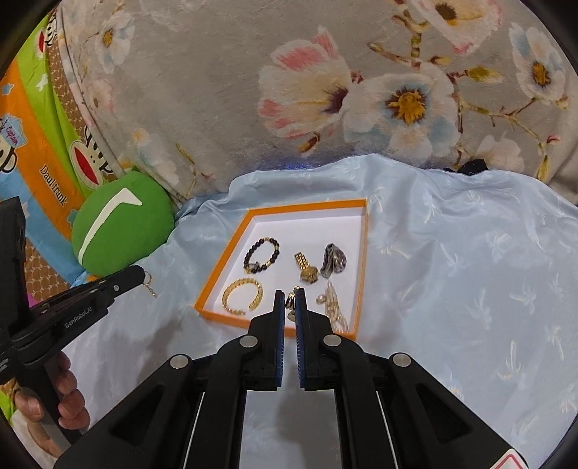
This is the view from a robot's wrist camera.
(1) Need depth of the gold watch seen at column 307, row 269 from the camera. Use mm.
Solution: 291 millimetres
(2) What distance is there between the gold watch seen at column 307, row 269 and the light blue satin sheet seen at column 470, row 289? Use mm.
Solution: 213 millimetres
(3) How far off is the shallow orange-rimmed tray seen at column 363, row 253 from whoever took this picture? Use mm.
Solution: 268 millimetres
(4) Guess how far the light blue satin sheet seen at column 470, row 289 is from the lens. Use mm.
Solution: 198 millimetres
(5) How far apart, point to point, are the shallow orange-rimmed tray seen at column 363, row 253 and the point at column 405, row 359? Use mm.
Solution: 212 millimetres
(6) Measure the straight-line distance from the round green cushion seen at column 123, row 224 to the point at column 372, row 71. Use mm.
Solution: 636 millimetres
